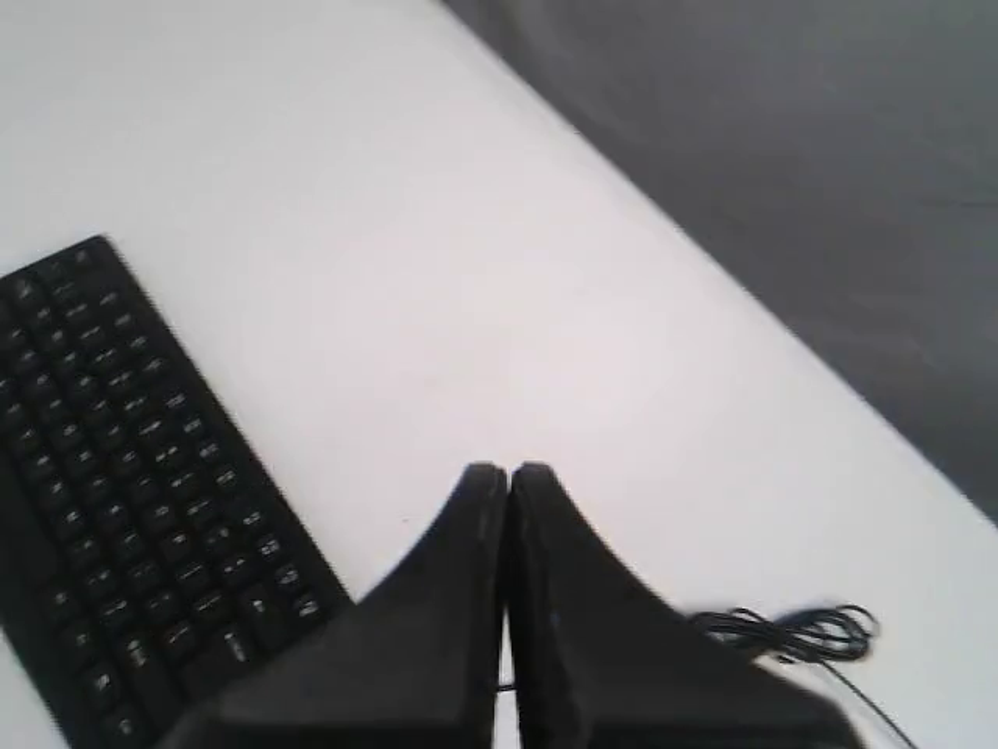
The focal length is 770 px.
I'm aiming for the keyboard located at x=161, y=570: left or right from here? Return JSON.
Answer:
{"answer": "left"}
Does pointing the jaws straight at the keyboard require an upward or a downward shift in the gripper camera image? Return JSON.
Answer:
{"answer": "down"}
